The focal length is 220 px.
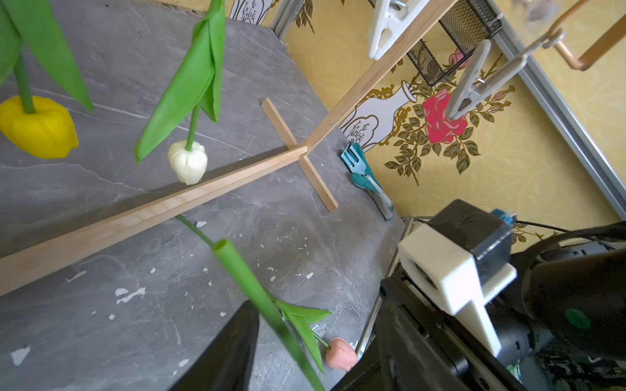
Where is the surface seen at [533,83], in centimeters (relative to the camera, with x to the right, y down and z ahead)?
(46.0, -20.9, 45.8)

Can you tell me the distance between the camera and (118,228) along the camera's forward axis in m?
0.212

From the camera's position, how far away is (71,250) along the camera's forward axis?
18.9 centimetres

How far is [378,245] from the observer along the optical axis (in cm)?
53.8

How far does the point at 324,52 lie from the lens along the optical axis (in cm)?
69.1

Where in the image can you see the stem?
[244, 273]

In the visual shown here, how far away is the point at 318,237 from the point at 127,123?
339 millimetres

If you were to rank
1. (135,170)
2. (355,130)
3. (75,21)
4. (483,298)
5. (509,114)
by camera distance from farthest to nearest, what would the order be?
(355,130) > (509,114) > (75,21) > (135,170) > (483,298)

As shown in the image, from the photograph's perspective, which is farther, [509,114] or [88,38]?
[509,114]

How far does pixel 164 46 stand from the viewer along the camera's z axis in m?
0.396

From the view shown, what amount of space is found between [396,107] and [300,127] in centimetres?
30.3

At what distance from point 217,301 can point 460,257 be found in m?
0.275

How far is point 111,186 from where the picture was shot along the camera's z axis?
257 millimetres

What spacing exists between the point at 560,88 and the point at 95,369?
0.841m

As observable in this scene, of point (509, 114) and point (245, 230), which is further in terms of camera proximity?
point (509, 114)

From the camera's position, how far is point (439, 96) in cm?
58.0

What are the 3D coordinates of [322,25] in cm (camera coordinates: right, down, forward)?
(2.4, -47.0, 66.7)

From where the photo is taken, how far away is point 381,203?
0.606 metres
